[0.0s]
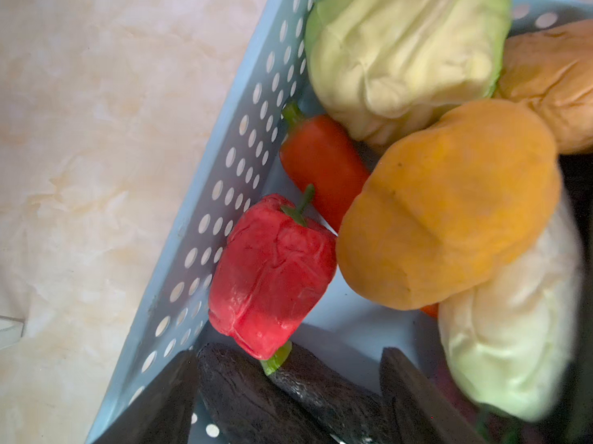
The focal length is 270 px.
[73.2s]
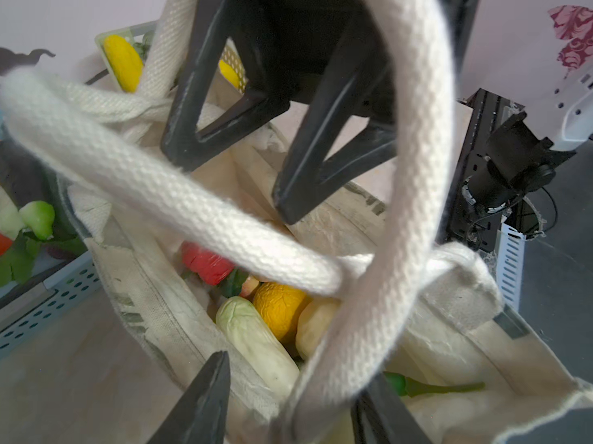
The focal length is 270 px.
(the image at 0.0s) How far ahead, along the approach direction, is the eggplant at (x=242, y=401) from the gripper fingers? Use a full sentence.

The fingertips would come level with the eggplant at (x=242, y=401) after a forward move of 2.9 cm.

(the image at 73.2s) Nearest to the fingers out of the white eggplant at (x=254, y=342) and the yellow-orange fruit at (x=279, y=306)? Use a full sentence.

Of the yellow-orange fruit at (x=279, y=306) and the white eggplant at (x=254, y=342), the fingertips are closer to the white eggplant.

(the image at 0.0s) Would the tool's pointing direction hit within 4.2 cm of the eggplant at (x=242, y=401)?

no

